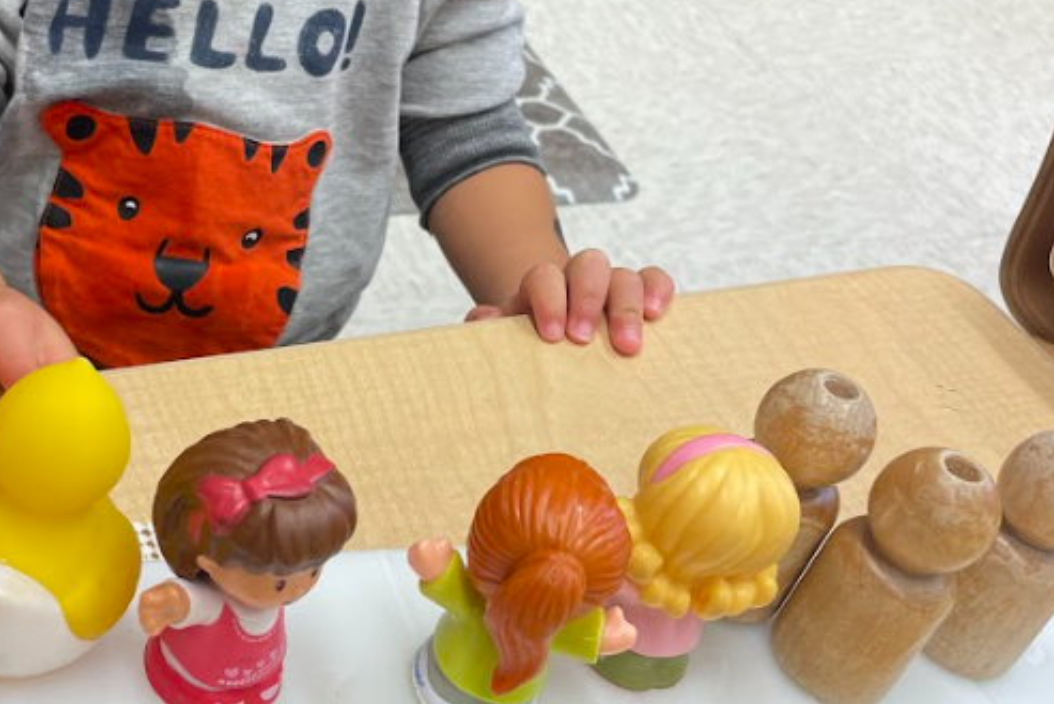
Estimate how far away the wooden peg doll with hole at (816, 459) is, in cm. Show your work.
Opposite edges: (779, 380), (770, 615)
True size ≈ 7.3 cm
Apparent size = √((779 − 770)² + (615 − 380)²) = 235 px
Focal length ≈ 1570 px
Depth = focal length × true size / apparent size = 1570 × 7.3 / 235 = 48.8 cm
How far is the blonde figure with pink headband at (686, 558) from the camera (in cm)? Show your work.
Opposite edges: (710, 430), (671, 687)
True size ≈ 7.4 cm
Apparent size = √((710 − 671)² + (687 − 430)²) = 260 px
Depth = focal length × true size / apparent size = 1570 × 7.4 / 260 = 44.7 cm
